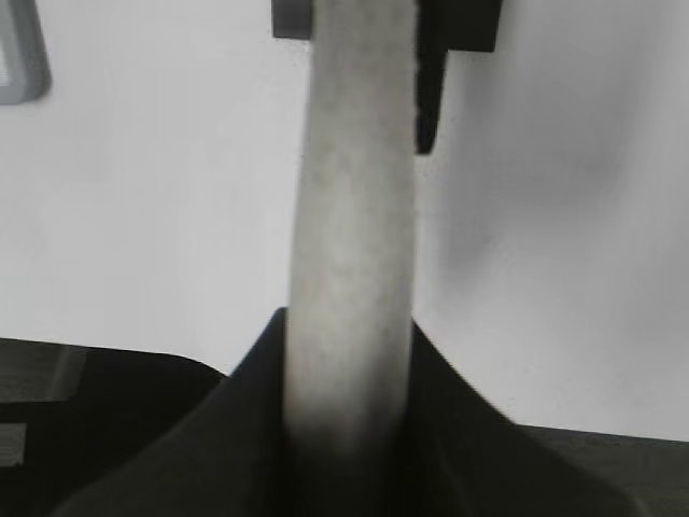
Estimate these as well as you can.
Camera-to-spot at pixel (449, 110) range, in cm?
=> The camera is 20.2 cm from the spot at pixel (449, 110).
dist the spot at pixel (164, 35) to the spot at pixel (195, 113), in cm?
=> I get 3.0 cm.
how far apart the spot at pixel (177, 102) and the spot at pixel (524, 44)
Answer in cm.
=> About 13.2 cm apart.
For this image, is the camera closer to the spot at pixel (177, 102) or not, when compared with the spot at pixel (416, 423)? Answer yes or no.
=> no
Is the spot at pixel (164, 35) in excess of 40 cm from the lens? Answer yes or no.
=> no
